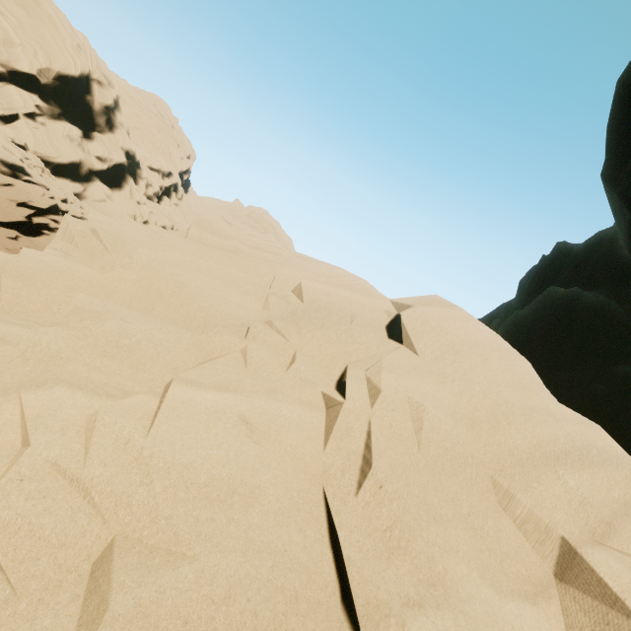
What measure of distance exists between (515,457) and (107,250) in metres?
5.64

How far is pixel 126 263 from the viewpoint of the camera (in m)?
4.60

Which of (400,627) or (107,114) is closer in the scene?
(400,627)

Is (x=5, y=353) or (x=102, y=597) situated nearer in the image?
(x=102, y=597)

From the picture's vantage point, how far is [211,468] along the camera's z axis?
197 cm

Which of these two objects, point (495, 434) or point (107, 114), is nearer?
point (495, 434)

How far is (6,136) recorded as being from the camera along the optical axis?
712 inches

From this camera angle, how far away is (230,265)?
5035 mm

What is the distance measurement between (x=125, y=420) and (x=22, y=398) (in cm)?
77

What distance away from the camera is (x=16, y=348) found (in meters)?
2.76

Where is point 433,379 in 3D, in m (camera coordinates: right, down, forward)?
(1.20, 0.65, 3.23)

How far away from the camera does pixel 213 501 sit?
1857 mm

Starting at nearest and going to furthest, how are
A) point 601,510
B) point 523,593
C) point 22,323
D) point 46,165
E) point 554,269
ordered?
point 523,593
point 601,510
point 22,323
point 554,269
point 46,165

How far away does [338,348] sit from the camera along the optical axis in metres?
3.71

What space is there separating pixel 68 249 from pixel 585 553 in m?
6.57

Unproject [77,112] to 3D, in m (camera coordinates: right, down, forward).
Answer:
(-18.83, -16.02, 24.95)

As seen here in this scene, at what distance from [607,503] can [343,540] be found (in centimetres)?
252

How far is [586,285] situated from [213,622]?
1603cm

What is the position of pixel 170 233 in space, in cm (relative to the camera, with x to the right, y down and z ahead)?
(-262, -148, 568)

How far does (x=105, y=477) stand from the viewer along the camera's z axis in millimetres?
1713

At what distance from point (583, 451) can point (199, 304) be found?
427 centimetres

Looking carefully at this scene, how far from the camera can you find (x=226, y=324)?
12.4 feet

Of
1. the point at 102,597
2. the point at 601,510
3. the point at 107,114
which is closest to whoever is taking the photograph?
the point at 102,597
